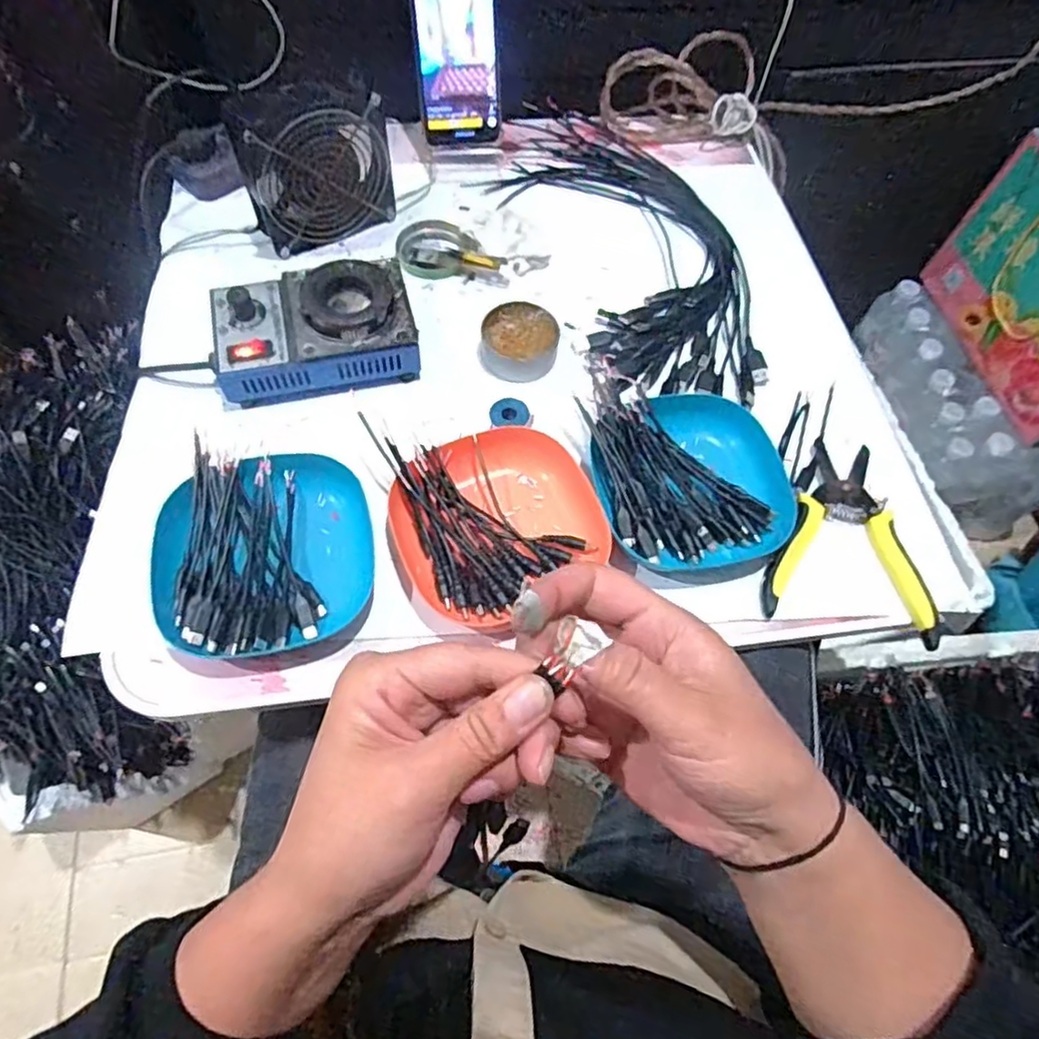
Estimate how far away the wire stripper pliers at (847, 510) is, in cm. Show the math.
Opposite edges: (816, 439), (935, 647)
Real span parallel to the image plane ≈ 17.7 cm
Apparent span = √((935 - 816)² + (647 - 439)²) = 240 px
Focal length ≈ 660 px
Depth = focal length × real span / apparent span = 660 × 17.7 / 240 = 48.7 cm
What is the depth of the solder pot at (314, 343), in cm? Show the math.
Opposite edges: (212, 355), (414, 320)
Real span parallel to the image plane ≈ 16.2 cm
Apparent span = √((414 - 212)² + (355 - 320)²) = 205 px
Depth = focal length × real span / apparent span = 660 × 16.2 / 205 = 52.2 cm
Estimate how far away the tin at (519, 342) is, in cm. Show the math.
Opposite edges: (479, 342), (558, 342)
Real span parallel to the image plane ≈ 6.6 cm
Apparent span = 558 - 479 = 79 px
Depth = focal length × real span / apparent span = 660 × 6.6 / 79 = 55.1 cm
